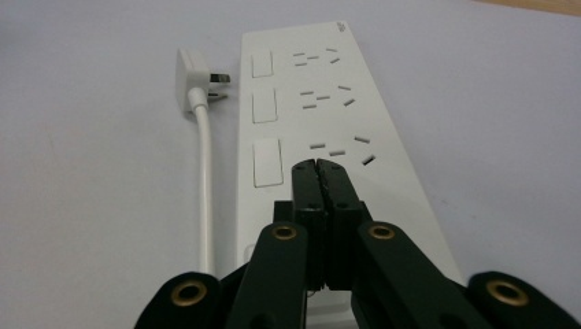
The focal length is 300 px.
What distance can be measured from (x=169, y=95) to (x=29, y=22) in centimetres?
26.0

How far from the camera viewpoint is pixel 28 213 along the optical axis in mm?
171

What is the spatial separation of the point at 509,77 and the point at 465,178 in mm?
105

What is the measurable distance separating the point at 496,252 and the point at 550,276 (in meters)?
0.020

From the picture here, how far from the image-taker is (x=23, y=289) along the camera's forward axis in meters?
0.143

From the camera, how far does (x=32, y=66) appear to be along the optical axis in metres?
0.279

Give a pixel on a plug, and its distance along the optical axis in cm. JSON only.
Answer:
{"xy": [192, 78], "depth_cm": 19.0}

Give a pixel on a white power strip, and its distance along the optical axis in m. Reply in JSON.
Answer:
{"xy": [322, 129], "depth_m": 0.159}

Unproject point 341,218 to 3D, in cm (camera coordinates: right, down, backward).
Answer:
(1.3, 1.3, -7.6)

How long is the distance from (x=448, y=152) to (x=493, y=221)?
46 millimetres

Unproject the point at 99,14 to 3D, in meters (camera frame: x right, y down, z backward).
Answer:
(-0.220, -0.175, -0.341)

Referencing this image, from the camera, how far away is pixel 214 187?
172 mm

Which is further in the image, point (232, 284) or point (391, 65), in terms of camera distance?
point (391, 65)

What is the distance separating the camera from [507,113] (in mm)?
189

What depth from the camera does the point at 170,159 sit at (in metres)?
0.188

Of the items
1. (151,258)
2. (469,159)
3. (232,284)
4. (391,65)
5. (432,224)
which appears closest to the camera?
(232,284)

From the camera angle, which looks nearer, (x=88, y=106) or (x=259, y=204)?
(x=259, y=204)

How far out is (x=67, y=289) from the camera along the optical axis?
141 mm

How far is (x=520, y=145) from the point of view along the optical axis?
0.172 metres
